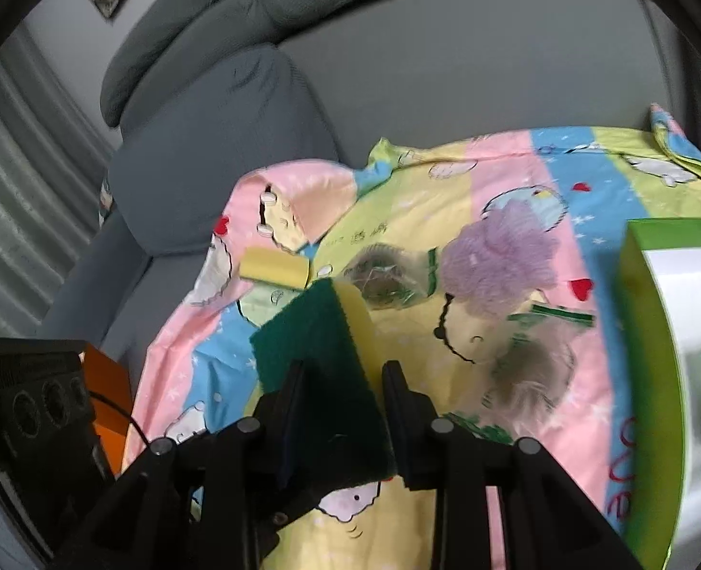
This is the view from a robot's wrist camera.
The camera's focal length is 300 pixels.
(1) I need to know: is the surface at 345,173 over 0.63 meters from the camera? (yes/no)
Solution: no
(2) So which is further, the cartoon bedsheet at 440,212 or the green-and-yellow sponge at 317,347?
Solution: the cartoon bedsheet
(3) How far does the surface at 292,365 lie from the point of view of this shot, in m?
Solution: ~0.113 meters
(4) Need depth of the grey sofa at 248,126 from the camera. In m, please.
Solution: ~0.401 meters
(5) Let me know the depth of the surface at 363,478. In m, please.
Solution: ~0.095 meters
(6) The surface at 154,231 or the surface at 531,178: which one is farther away from the camera?
Solution: the surface at 154,231
(7) Which has the lower depth value, the surface at 213,349 or the surface at 374,455?
Solution: the surface at 374,455
